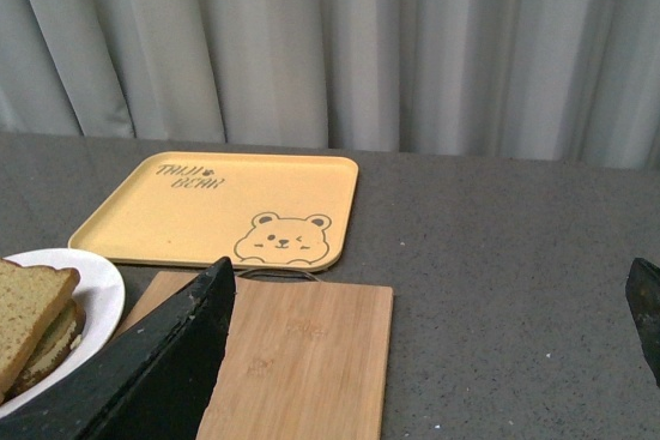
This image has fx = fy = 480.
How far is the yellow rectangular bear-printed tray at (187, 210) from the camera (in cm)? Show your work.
Physical size: about 31.3 cm
Edges: (101, 205), (349, 214)
Size in the image = sqrt((349 - 101)^2 + (214 - 205)^2) = 248 px
Depth = focal length * physical size / size in the image = 480 * 31.3 / 248 = 60.6 cm
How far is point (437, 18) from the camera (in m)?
0.654
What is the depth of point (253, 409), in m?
0.352
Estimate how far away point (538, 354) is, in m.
0.416
